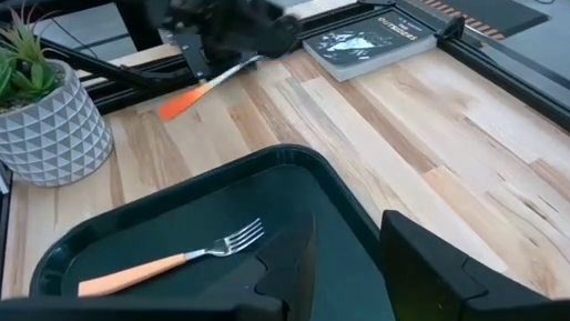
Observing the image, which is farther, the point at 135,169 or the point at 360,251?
the point at 135,169

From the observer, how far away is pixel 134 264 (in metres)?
0.426

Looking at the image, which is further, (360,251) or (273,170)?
(273,170)

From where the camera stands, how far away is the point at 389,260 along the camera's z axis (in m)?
0.090

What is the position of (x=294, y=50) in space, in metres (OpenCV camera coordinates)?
(0.020, -0.218, 0.718)

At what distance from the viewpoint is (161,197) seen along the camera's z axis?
1.521 feet

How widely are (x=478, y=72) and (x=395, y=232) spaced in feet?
2.018

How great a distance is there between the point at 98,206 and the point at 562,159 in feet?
2.047

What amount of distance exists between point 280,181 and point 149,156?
0.698 ft

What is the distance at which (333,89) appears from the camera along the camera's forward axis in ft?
2.018

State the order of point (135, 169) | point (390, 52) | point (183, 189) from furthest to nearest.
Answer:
point (390, 52), point (135, 169), point (183, 189)

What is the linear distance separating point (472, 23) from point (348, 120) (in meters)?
2.550

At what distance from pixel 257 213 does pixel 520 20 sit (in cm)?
291.9

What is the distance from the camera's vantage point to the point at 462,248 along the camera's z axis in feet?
1.250

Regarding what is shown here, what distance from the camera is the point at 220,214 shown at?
456 millimetres

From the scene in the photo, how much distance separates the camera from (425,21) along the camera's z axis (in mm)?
694

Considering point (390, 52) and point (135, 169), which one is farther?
point (390, 52)

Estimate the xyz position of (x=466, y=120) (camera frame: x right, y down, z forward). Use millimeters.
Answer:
(272, -60, 517)

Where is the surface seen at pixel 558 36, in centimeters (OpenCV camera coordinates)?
(188.2, -85.9, 231.2)

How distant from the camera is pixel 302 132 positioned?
55.0 centimetres

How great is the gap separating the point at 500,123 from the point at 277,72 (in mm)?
387

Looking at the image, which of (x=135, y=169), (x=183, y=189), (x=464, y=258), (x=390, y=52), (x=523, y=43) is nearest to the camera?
(x=464, y=258)

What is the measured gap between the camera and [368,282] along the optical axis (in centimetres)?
36.7
